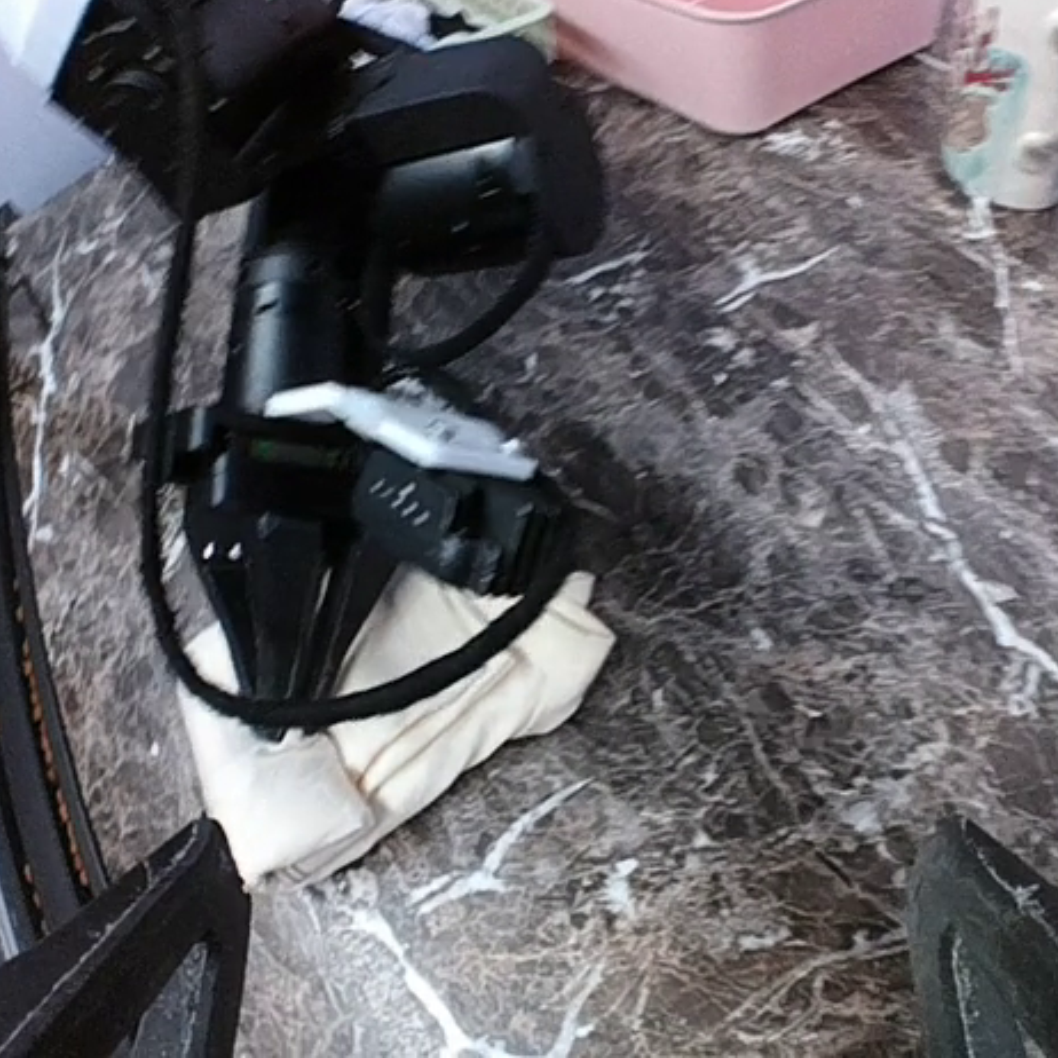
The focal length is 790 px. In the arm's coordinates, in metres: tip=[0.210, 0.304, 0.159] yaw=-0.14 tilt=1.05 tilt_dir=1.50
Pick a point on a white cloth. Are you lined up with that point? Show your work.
White cloth: pixel (305, 804)
Going straight down, the gripper lands at: (631, 948)
Error right in the picture ~ -0.097 m
Error up in the picture ~ 0.039 m
Picture right, in the arm's axes = (cos(yaw), sin(yaw)) = (cos(-0.14), sin(-0.14)) = (0.990, -0.140)
Picture up, in the arm's axes = (-sin(yaw), cos(yaw)) = (0.140, 0.990)
Move = error right * picture right + error up * picture up = -0.097 * (0.990, -0.140) + 0.039 * (0.140, 0.990) = (-0.091, 0.052) m
New position = tip + move = (0.210, 0.304) + (-0.091, 0.052) = (0.119, 0.356) m
Length of the move = sqrt((-0.091)**2 + 0.052**2) = 0.105 m
Lined up (within 0.02 m)? 0.105 >= 0.02, so no
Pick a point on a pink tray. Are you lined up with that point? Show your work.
Pink tray: pixel (738, 44)
Going straight down, the gripper lands at: (631, 948)
Error right in the picture ~ 0.077 m
Error up in the picture ~ 0.378 m
Picture right, in the arm's axes = (cos(yaw), sin(yaw)) = (cos(-0.14), sin(-0.14)) = (0.990, -0.140)
Picture up, in the arm's axes = (-sin(yaw), cos(yaw)) = (0.140, 0.990)
Move = error right * picture right + error up * picture up = 0.077 * (0.990, -0.140) + 0.378 * (0.140, 0.990) = (0.129, 0.363) m
New position = tip + move = (0.210, 0.304) + (0.129, 0.363) = (0.339, 0.667) m
Length of the move = sqrt(0.129**2 + 0.363**2) = 0.385 m
Lined up (within 0.02 m)? 0.385 >= 0.02, so no
